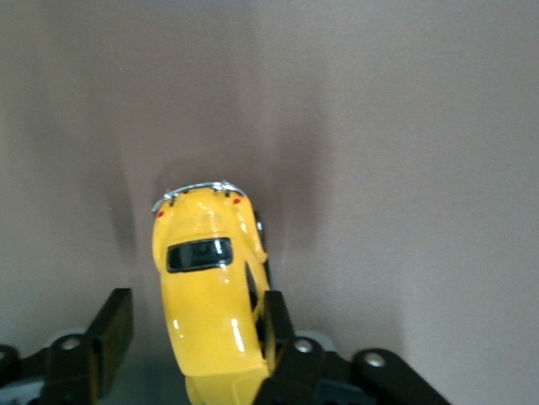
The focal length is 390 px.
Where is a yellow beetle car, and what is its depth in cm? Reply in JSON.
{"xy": [209, 255], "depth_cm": 14.2}
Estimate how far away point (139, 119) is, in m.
0.166
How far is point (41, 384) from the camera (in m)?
0.097
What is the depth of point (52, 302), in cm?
18.9
